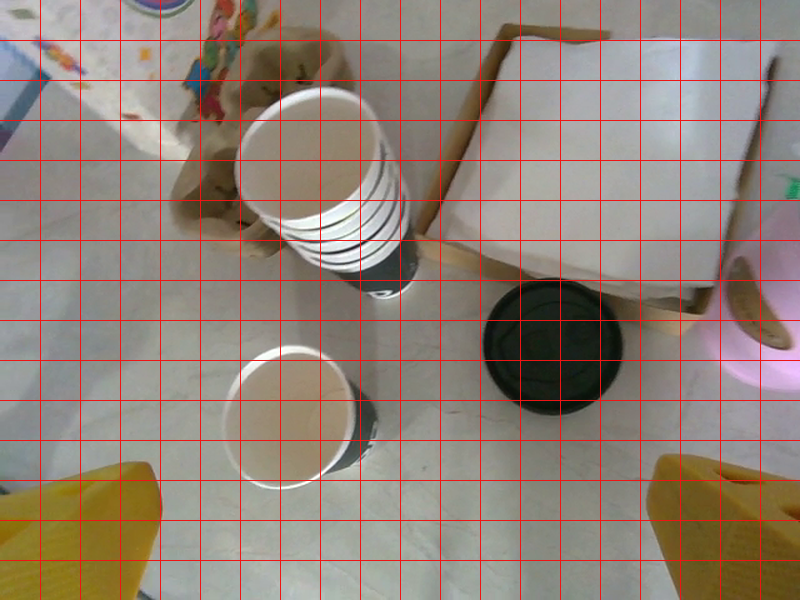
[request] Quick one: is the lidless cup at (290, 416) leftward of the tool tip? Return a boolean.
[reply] true
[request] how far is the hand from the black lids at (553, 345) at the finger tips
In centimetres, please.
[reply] roughly 23.8 centimeters
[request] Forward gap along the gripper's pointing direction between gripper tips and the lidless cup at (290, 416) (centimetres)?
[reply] 23.8 centimeters from the fingertips.
